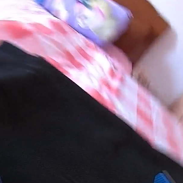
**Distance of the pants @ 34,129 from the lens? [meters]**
About 0.172 m

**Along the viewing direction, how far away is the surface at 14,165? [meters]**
About 0.131 m

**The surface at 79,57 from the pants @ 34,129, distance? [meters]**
About 0.360 m

